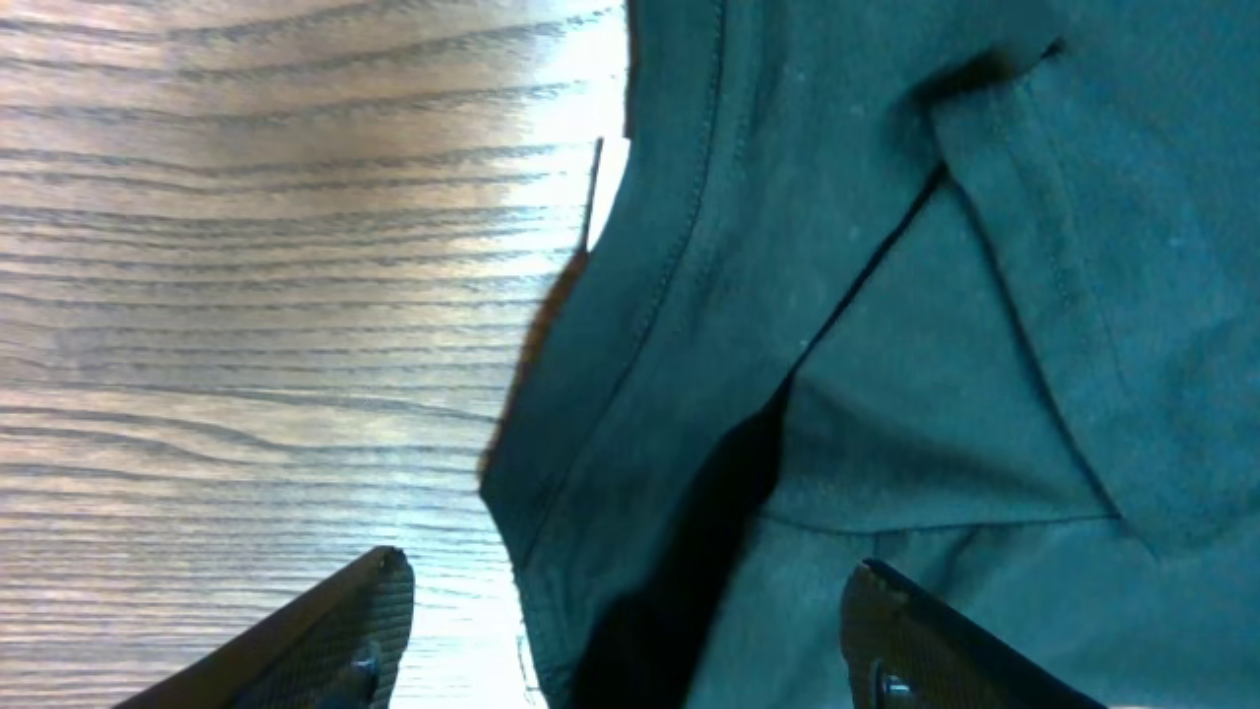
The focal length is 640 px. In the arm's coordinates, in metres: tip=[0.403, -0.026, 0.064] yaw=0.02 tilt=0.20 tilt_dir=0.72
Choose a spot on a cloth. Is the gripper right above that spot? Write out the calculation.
Cloth: at (1016, 453)
Where the gripper would land: (587, 405)
Offset right in the picture ≈ 0.122 m
Offset up in the picture ≈ -0.020 m
Picture right, in the arm's axes = (cos(yaw), sin(yaw)) = (cos(0.02), sin(0.02)) = (1.000, 0.020)
Picture up, in the arm's axes = (-sin(yaw), cos(yaw)) = (-0.020, 1.000)
Move = offset right × picture right + offset up × picture up = 0.122 × (1.000, 0.020) + (-0.020) × (-0.020, 1.000) = (0.122, -0.018) m
Goal = tip + move = (0.403, -0.026) + (0.122, -0.018) = (0.525, -0.044) m
Length of the move = √(0.122² + (-0.018)²) = 0.123 m
Lined up (within 0.02 m)? 0.123 ≥ 0.02, so no
